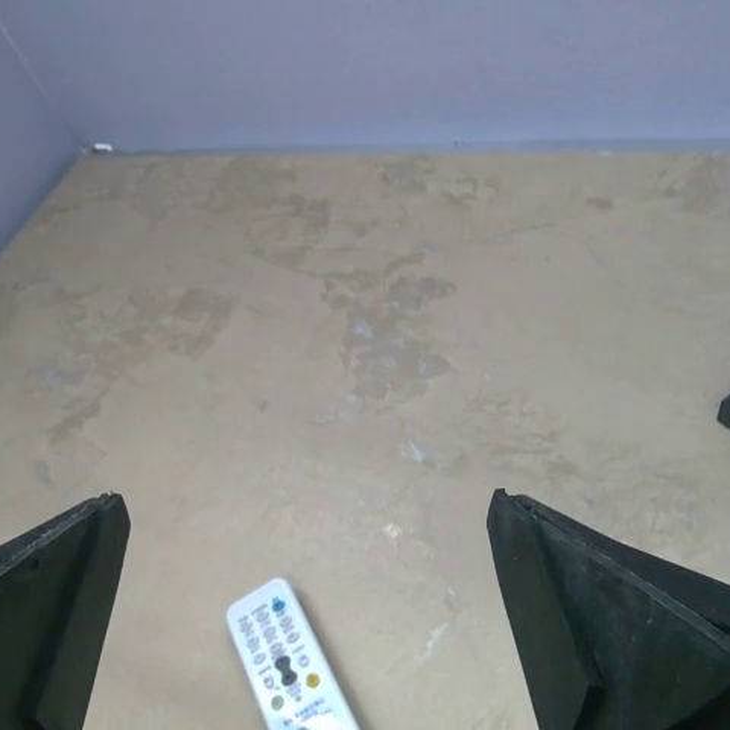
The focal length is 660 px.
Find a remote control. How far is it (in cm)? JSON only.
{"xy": [279, 650], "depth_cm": 41.4}
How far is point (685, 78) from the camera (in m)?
0.573
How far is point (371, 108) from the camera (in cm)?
72.9
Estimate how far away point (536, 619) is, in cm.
11.7
